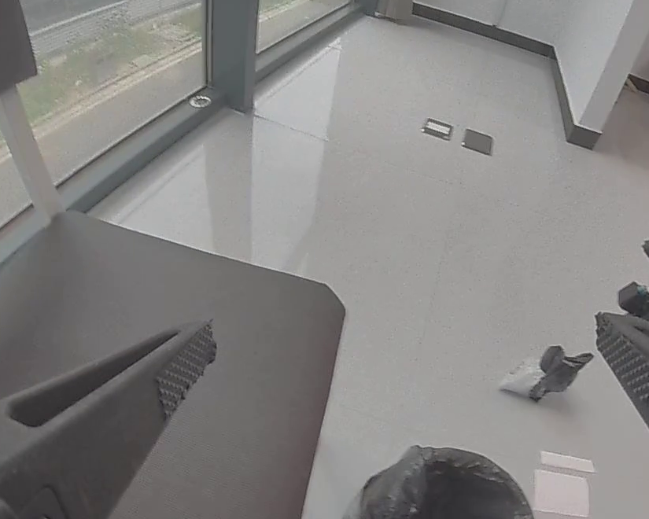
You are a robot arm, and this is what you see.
(1) Judge whether the spot at <212, 459> lies more than 60 cm away from the camera.
Solution: no
(2) nearer the camera? the spot at <43, 170> or the spot at <480, 2>
Solution: the spot at <43, 170>
(3) Depth estimate for the spot at <408, 42>, please.
Solution: about 207.3 cm
(4) How far does the camera sit from the spot at <203, 163>?
Solution: about 121.4 cm
(5) Which one is farther, camera-wise: the spot at <115, 185> or the spot at <525, 438>?
Solution: the spot at <115, 185>
